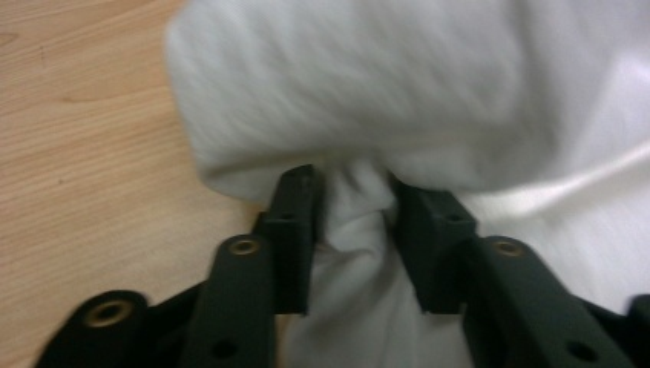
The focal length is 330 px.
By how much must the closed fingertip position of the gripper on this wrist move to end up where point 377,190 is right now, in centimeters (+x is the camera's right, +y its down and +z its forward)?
(0.5, -0.6, -2.0)

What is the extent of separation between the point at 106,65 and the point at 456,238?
16.8cm

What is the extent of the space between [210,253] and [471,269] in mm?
85

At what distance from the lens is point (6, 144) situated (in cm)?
13.7

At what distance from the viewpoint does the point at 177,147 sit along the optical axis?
133 mm

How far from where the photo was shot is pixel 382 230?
0.314 feet

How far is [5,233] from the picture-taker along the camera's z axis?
120 millimetres

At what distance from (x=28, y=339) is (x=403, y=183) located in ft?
0.415

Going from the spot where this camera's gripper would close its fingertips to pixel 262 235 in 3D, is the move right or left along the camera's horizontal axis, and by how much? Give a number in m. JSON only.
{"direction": "left", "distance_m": 0.024}

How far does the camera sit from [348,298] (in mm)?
90

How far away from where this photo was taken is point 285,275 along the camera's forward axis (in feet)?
0.252

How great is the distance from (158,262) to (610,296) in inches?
5.34

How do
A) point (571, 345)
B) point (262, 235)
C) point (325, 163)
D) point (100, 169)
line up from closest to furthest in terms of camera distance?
point (571, 345)
point (262, 235)
point (325, 163)
point (100, 169)

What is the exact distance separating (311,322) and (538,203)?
73 mm

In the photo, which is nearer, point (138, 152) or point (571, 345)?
point (571, 345)

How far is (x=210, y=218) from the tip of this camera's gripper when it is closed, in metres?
0.051

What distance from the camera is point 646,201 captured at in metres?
0.096

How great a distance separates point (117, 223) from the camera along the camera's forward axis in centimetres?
12.1

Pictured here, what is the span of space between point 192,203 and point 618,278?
134 millimetres

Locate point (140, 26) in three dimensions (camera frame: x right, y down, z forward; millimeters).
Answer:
(-92, -78, 164)

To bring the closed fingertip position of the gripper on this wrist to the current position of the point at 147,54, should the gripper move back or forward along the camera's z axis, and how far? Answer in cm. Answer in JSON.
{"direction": "forward", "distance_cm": 4.3}

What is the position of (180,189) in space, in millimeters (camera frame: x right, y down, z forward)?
(-55, 2, 126)

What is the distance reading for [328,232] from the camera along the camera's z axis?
9.3 cm

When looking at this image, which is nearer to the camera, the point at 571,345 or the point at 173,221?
the point at 571,345

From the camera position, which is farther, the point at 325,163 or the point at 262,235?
the point at 325,163

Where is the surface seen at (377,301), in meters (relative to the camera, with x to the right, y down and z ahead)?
(0.014, 0.031, 0.089)

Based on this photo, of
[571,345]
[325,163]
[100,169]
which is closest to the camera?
[571,345]
